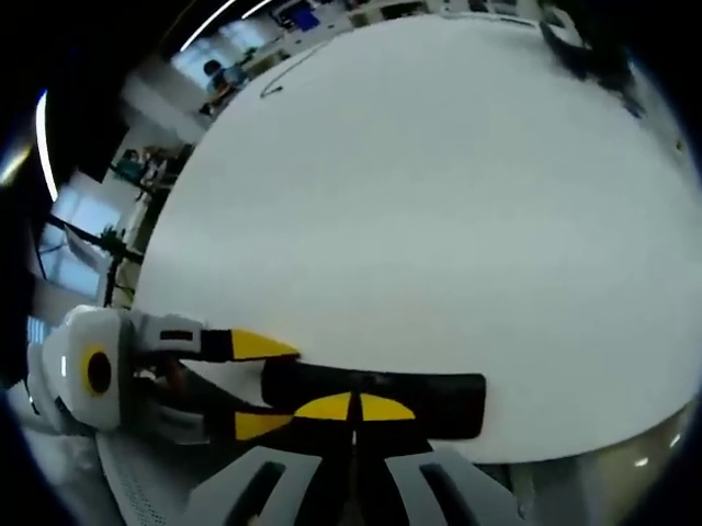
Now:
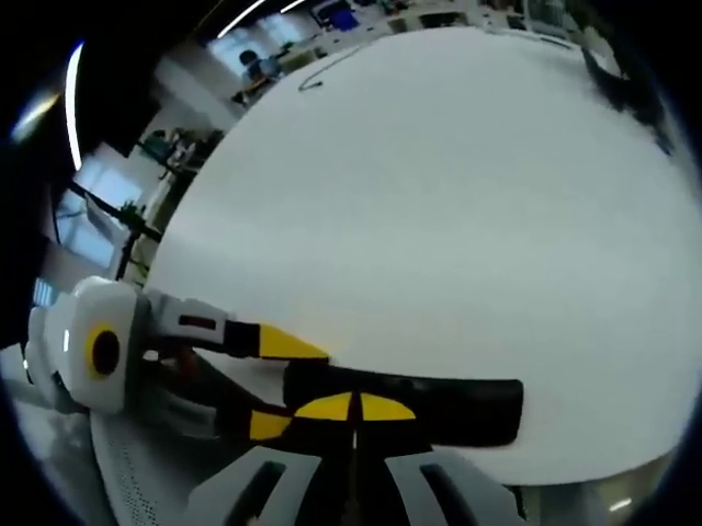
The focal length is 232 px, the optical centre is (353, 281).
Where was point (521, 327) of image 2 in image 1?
[484, 313]
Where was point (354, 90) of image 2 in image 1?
[314, 90]
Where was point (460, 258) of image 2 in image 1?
[416, 249]
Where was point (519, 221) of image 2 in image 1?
[477, 206]
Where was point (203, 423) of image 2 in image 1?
[193, 430]
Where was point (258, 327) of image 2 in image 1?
[229, 332]
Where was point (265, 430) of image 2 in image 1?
[249, 430]
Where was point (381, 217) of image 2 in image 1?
[338, 217]
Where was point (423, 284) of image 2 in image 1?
[381, 279]
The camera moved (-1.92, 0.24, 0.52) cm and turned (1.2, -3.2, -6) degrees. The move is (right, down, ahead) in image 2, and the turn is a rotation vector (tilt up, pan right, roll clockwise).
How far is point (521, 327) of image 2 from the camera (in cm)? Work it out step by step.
In image 1: (484, 313)
Lens distortion: too large to triangulate
Depth by eye ≈ 11.2 cm
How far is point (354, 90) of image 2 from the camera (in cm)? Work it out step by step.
In image 1: (314, 90)
Lens distortion: too large to triangulate
Depth by eye ≈ 32.3 cm
